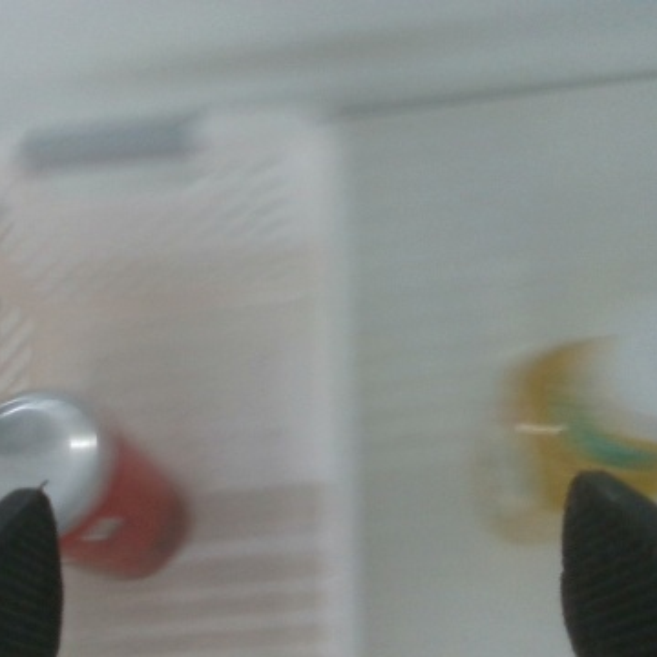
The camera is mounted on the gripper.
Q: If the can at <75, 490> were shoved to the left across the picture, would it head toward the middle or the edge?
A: The edge.
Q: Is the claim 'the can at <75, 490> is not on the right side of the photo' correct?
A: Yes.
